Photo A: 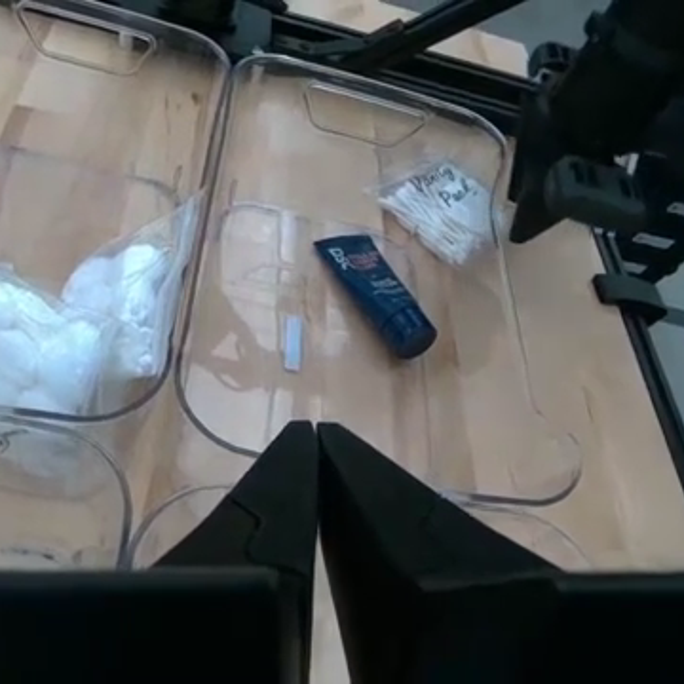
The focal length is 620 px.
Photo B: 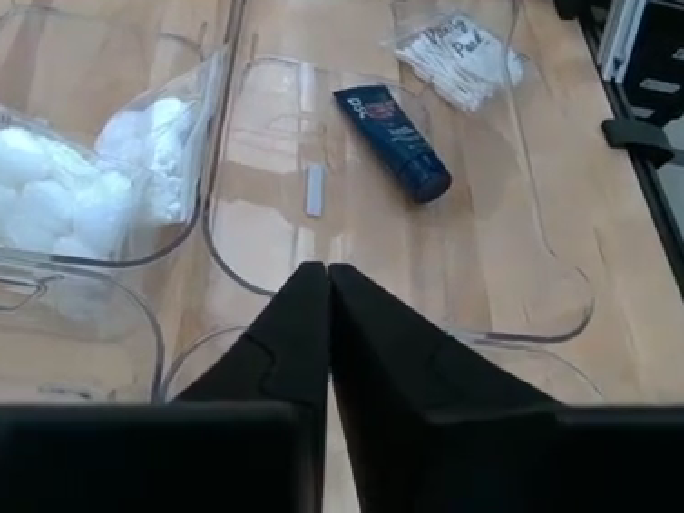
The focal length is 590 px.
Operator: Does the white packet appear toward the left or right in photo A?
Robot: left
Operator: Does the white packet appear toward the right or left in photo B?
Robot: right
